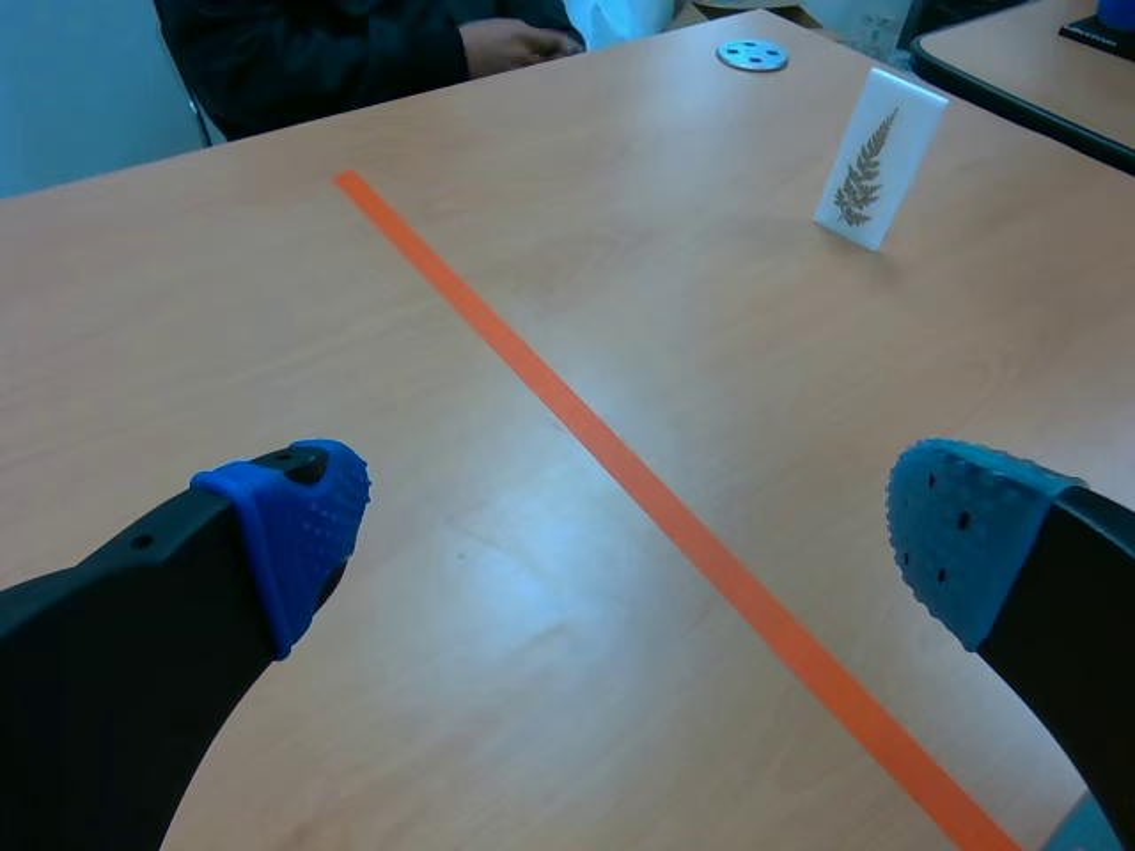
Would the leaf card seen at [873, 160] make it through a 10 cm-wide passage? Reply YES or NO. -> YES
Could you estimate how far the leaf card seen at [873, 160] is from the camera? -> Approximately 48.7 cm
how big is the leaf card seen at [873, 160] lengthwise -> Approximately 11.5 cm
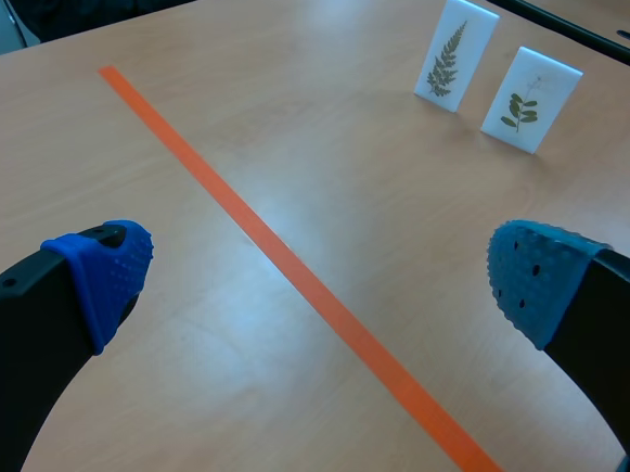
Would the white sprig card seen at [530, 99] make it through a 2.9 cm-wide passage? Reply YES or NO. -> NO
Could you estimate how far the white fern-leaf card seen at [455, 53] is from the camera? -> Approximately 45.5 cm
how big is the white fern-leaf card seen at [455, 53] lengthwise -> Approximately 11.1 cm
